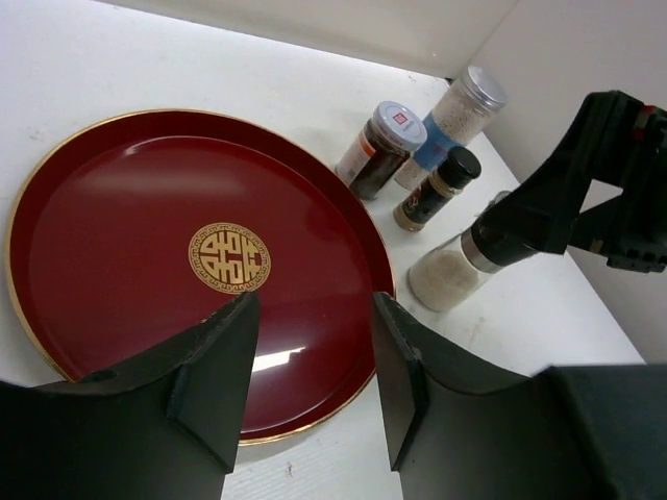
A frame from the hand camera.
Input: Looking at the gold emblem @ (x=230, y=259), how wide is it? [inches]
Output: 2.7 inches
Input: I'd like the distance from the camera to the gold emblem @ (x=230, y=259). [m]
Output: 0.342 meters
